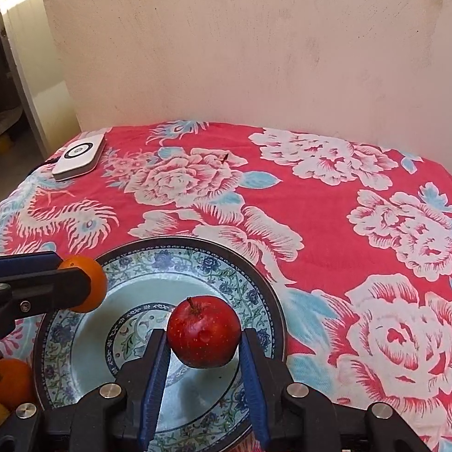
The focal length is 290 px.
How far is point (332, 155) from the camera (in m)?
0.284
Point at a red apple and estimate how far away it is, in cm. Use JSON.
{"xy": [204, 331], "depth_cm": 10.7}
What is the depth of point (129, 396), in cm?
7.7
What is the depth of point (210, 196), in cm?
25.0
